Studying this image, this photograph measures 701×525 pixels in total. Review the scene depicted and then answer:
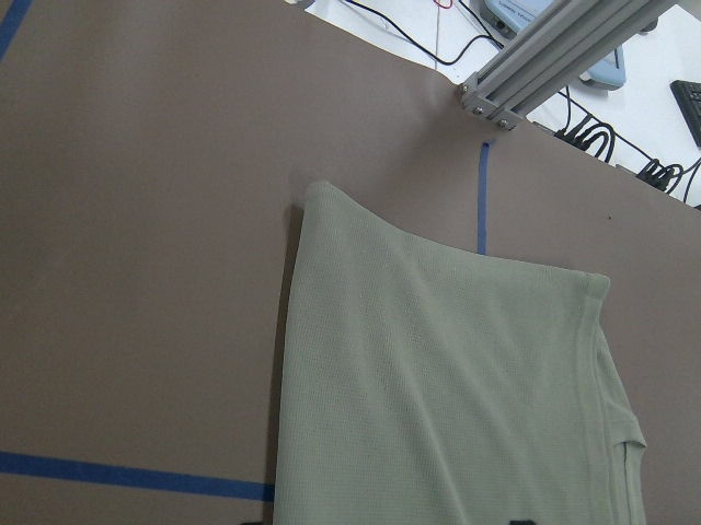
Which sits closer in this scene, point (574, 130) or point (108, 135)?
point (108, 135)

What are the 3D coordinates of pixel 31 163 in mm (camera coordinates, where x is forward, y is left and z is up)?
(314, 198, 63)

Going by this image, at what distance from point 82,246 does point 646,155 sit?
86.8 cm

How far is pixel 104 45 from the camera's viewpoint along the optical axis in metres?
0.362

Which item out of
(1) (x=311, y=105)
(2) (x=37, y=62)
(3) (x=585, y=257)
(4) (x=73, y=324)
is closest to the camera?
(4) (x=73, y=324)

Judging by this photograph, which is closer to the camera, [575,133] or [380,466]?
[380,466]

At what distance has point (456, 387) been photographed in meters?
0.406

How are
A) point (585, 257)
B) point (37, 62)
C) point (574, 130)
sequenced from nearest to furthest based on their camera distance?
point (37, 62)
point (585, 257)
point (574, 130)

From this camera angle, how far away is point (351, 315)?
381 millimetres

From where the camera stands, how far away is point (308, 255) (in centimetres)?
37.8

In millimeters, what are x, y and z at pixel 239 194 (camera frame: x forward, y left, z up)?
(374, 82, 52)

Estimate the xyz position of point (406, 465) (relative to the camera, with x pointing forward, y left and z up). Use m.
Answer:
(0.364, -0.040, -0.143)

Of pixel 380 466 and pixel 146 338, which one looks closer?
pixel 146 338

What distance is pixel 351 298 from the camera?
38.6cm

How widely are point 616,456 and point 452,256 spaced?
0.781 ft

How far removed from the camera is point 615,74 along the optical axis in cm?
85.2

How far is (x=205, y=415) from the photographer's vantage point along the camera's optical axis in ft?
1.030

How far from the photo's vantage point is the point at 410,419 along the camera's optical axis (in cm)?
37.7

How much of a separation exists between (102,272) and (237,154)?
131mm

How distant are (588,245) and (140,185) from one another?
1.467 ft

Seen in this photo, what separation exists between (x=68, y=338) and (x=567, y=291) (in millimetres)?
434

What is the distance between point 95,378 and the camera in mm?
293

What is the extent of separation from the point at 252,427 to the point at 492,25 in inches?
27.89
